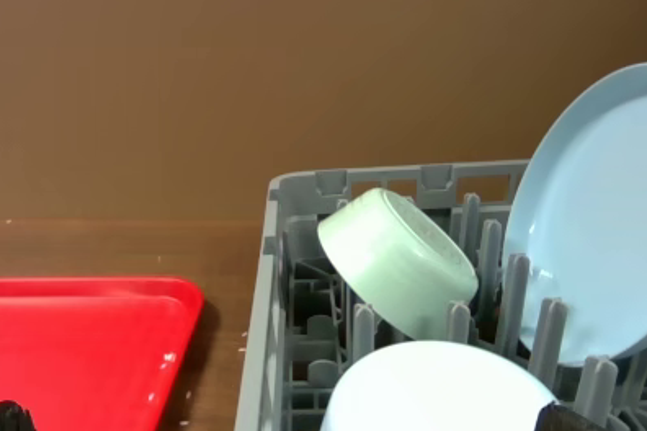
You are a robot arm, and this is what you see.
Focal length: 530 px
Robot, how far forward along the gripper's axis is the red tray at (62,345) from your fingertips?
about 284 millimeters

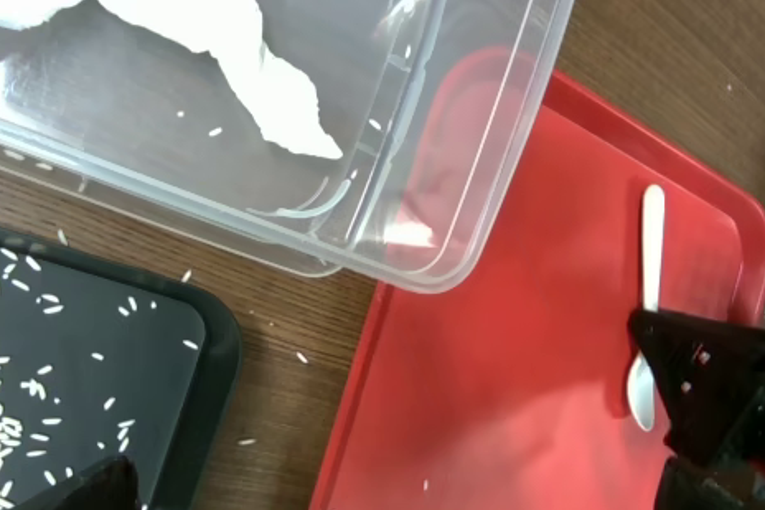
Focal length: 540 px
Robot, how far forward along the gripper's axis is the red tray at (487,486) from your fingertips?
about 164 millimeters

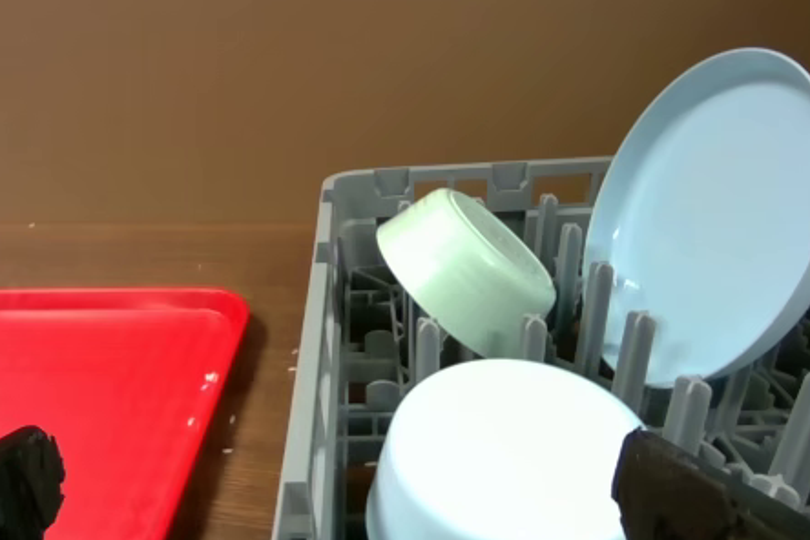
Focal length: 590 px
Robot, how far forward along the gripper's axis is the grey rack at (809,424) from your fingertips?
about 125 millimeters

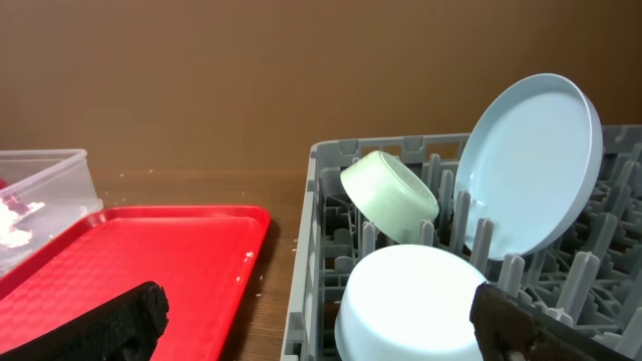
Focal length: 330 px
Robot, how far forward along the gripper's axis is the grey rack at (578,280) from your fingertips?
about 125 millimeters

